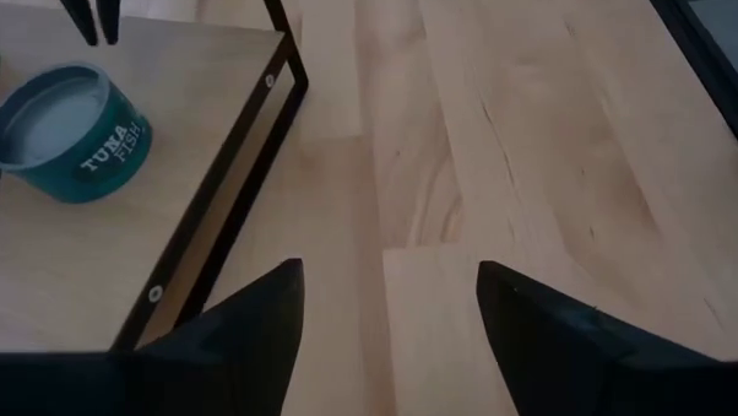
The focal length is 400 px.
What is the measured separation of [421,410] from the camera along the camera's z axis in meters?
0.174

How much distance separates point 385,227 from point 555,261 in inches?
3.46

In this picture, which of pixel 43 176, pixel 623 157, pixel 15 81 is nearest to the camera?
pixel 43 176

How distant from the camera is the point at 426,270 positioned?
20.4 cm

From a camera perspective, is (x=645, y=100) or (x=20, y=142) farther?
(x=645, y=100)

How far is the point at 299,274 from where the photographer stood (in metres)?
0.097

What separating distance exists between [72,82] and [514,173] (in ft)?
0.777

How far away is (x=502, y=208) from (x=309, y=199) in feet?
0.355

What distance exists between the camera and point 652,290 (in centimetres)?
18.6

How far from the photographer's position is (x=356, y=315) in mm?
197

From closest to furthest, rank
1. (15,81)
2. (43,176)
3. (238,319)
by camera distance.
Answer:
(238,319) → (43,176) → (15,81)

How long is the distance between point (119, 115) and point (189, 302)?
0.098 m

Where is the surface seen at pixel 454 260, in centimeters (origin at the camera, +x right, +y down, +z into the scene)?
(4.4, 2.7, 20.5)

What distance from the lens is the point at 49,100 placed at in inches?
7.71

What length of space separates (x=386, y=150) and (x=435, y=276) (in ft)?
0.275

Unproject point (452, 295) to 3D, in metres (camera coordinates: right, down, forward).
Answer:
(0.041, 0.043, 0.197)

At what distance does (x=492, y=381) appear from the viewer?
0.579 feet

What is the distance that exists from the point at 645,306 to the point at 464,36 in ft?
0.662

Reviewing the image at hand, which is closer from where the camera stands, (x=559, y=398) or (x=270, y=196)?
(x=559, y=398)

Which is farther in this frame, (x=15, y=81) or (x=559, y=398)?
(x=15, y=81)

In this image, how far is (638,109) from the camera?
23.3 centimetres

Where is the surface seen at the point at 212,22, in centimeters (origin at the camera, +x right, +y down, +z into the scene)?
(-12.8, -15.1, 32.3)

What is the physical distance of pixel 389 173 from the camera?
23.4 centimetres
